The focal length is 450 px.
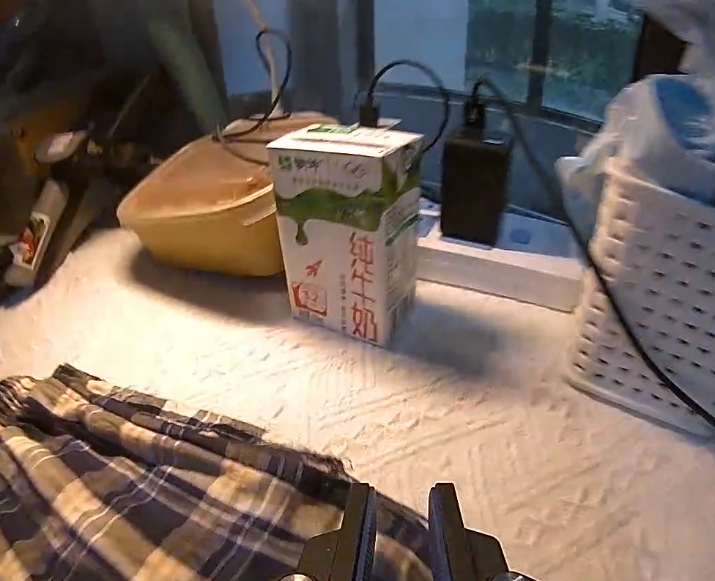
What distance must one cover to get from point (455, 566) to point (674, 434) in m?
0.170

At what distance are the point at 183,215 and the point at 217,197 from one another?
0.023 metres

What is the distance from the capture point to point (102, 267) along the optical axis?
341mm

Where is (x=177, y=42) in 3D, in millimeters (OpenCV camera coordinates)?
(-156, -220, 325)

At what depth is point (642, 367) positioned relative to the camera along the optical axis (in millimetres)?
177

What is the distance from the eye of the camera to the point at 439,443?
0.187 metres

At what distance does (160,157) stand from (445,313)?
28.2 cm

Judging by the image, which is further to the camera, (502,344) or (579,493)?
(502,344)

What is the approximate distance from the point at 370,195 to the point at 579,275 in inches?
5.49

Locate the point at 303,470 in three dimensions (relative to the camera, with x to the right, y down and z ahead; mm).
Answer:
(-18, 57, 135)

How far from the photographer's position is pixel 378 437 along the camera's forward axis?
0.633ft

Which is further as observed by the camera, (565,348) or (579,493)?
(565,348)

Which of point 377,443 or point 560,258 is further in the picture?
point 560,258

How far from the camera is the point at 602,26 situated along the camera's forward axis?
4.671ft

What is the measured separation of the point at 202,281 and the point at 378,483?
0.647ft

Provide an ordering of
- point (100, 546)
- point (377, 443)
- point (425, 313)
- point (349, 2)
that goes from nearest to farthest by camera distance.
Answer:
point (100, 546), point (377, 443), point (425, 313), point (349, 2)

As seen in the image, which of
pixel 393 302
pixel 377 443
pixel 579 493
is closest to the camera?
pixel 579 493

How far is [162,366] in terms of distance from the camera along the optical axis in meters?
0.241

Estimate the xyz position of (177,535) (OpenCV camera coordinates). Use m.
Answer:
(-0.060, 0.074, 0.120)

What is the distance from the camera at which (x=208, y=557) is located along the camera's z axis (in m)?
0.113

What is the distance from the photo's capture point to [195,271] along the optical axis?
31.8cm

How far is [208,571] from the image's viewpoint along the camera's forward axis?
10.9 centimetres

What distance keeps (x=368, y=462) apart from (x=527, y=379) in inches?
3.66
